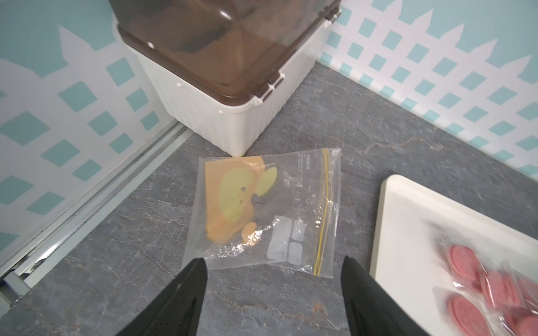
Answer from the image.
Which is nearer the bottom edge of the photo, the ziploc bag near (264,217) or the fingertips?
The fingertips are closer to the bottom edge than the ziploc bag near (264,217).
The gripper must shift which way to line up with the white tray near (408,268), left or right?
Easy: right.
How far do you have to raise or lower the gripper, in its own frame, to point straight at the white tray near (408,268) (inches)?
You'd move 6.7 inches down.
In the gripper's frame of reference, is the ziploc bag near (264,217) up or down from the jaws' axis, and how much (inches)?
The gripper should go 4.4 inches down.
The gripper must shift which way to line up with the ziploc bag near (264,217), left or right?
Easy: left.
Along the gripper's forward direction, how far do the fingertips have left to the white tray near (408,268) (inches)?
Something like 4.8 inches.
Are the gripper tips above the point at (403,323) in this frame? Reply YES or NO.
YES.
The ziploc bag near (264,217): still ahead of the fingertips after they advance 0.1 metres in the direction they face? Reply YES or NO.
YES.
